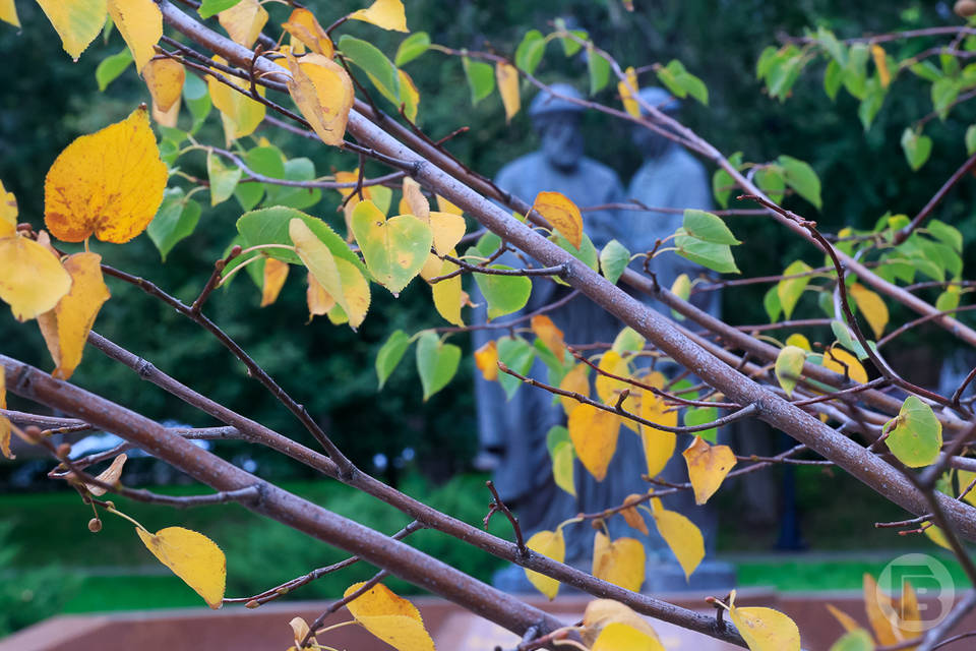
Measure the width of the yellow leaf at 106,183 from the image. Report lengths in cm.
6.3

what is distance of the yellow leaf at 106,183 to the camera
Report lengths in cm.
57.1

